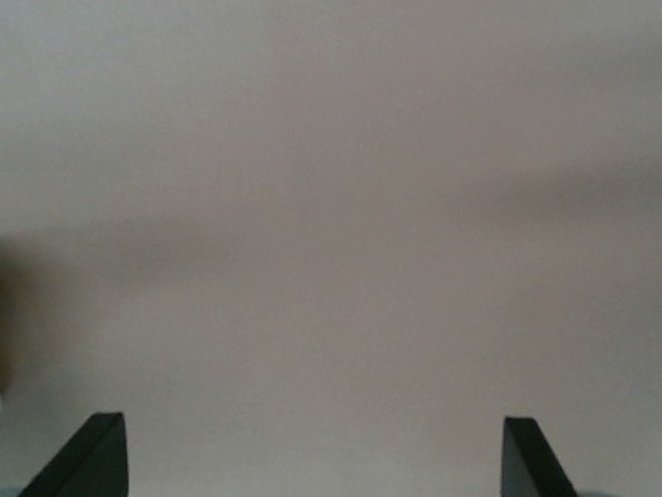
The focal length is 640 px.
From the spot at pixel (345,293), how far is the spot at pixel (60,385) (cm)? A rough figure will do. They're about 28 cm apart.
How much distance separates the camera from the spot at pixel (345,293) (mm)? About 534 mm.
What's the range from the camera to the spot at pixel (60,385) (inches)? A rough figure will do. Approximately 24 in.
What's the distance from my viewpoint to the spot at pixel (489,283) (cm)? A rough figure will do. Depth: 52 cm.
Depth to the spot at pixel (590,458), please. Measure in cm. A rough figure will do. The camera is 57 cm from the spot at pixel (590,458).
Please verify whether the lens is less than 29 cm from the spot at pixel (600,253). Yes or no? no
